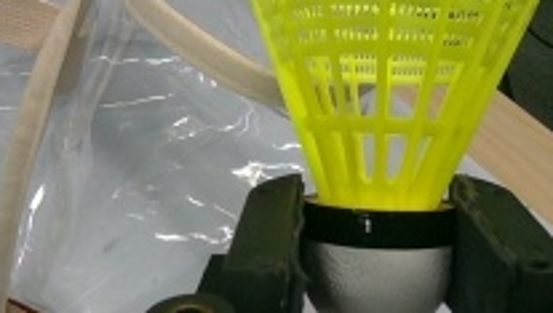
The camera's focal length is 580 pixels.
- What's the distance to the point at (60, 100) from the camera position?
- 22.7 cm.
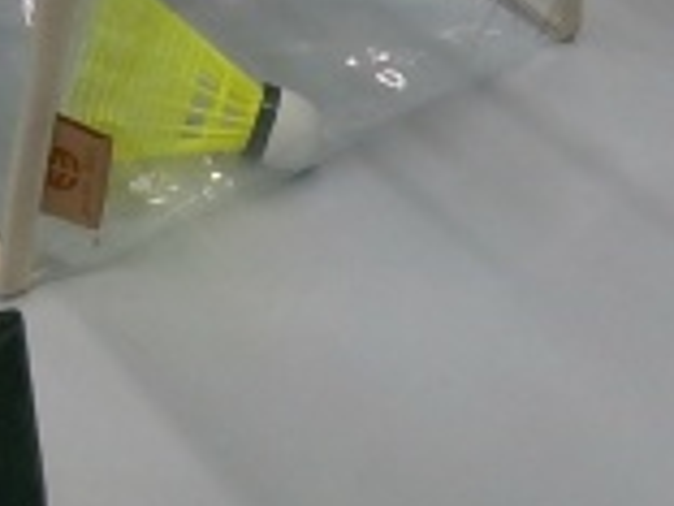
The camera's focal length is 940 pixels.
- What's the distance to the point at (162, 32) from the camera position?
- 30.4 cm.
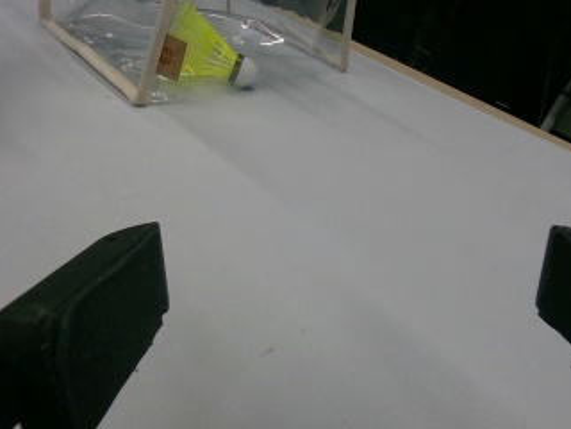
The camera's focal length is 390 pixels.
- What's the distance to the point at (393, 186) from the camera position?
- 28.2 cm.
